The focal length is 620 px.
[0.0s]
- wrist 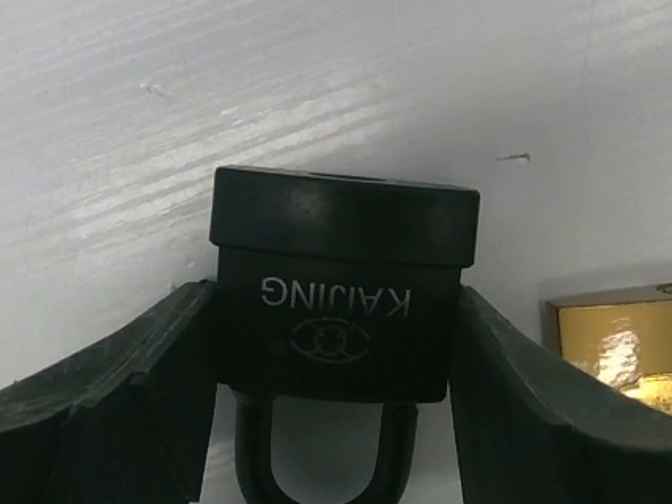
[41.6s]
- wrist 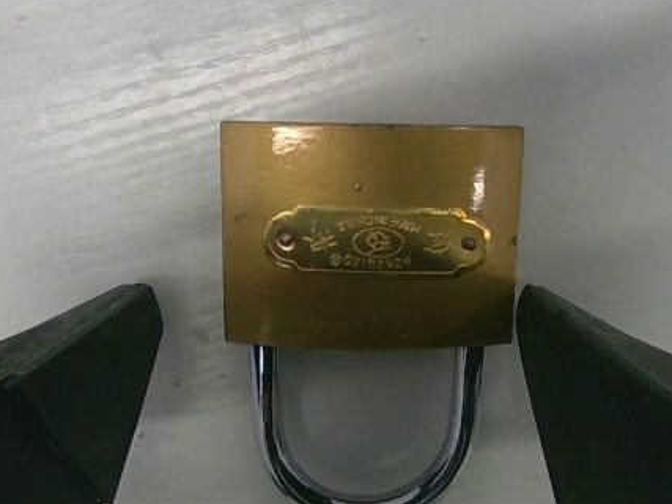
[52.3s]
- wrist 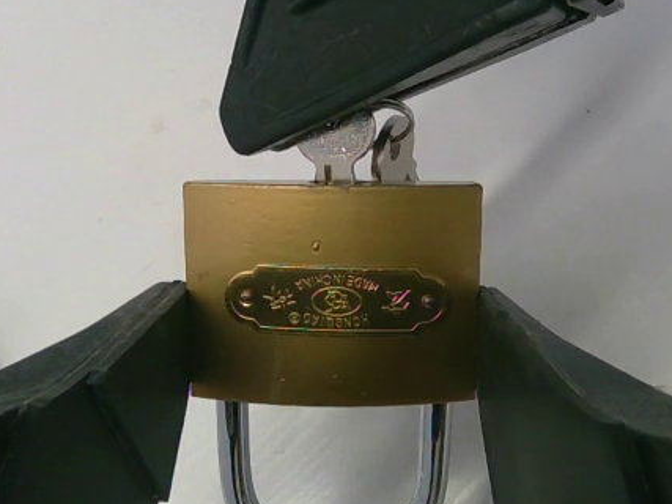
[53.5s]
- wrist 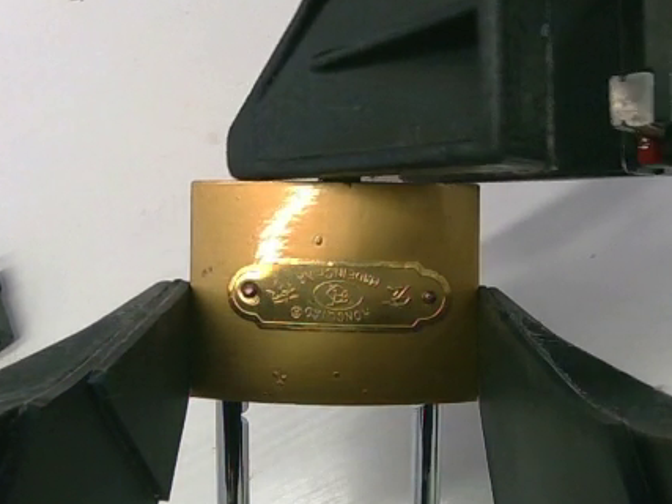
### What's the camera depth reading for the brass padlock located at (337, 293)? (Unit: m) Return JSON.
{"value_m": 0.136}

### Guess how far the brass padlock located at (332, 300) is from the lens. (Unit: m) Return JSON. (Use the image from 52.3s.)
{"value_m": 0.135}

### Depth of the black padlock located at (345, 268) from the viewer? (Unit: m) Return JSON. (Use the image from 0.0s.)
{"value_m": 0.130}

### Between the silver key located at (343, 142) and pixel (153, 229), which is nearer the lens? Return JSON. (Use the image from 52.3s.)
{"value": "silver key located at (343, 142)"}

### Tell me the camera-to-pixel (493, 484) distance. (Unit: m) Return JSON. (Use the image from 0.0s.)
{"value_m": 0.098}

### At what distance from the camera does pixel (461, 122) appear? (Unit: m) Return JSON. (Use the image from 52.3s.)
{"value_m": 0.259}

